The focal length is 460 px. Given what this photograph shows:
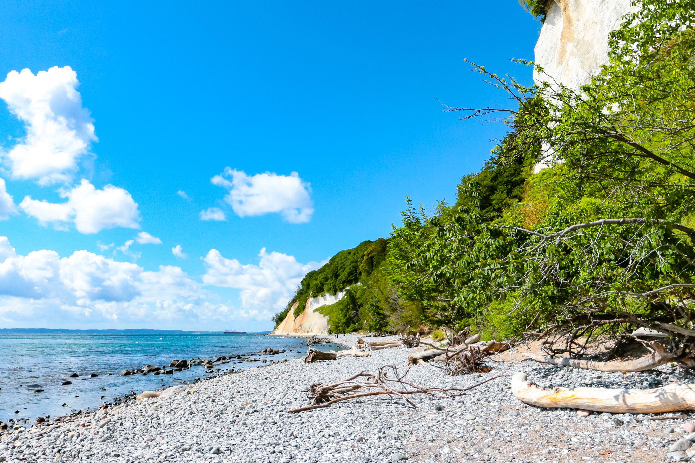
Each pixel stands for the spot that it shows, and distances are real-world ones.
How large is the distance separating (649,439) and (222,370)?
84.7 ft

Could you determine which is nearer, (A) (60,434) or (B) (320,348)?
(A) (60,434)

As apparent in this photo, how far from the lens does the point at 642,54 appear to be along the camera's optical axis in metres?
8.19

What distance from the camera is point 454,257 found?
9186 millimetres

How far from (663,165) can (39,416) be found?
18.2 meters

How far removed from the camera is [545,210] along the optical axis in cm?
1958

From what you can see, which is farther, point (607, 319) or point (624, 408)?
point (607, 319)

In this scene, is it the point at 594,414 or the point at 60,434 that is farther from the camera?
the point at 60,434

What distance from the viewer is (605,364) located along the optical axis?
10875 millimetres

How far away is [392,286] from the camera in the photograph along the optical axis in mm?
38932

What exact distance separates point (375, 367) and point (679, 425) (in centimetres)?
1315

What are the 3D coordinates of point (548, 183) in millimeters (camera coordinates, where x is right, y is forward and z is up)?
(4797, 11572, 1219)

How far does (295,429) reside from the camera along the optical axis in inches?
363

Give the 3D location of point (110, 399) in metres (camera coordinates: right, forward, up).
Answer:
(-9.54, 18.62, -6.62)

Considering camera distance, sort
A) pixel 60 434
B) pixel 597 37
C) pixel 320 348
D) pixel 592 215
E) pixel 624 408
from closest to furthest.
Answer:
pixel 624 408 → pixel 592 215 → pixel 60 434 → pixel 597 37 → pixel 320 348

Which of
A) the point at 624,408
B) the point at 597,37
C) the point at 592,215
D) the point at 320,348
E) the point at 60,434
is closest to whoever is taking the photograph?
the point at 624,408

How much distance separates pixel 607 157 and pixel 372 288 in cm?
4968

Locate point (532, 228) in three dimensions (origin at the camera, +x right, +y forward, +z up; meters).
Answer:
(4.52, 11.98, 0.16)

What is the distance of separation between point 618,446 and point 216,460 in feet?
18.7

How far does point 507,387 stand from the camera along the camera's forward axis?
11.0 m

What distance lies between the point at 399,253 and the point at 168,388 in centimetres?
1726

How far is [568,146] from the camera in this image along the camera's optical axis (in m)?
8.01

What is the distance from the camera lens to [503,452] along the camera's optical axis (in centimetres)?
687
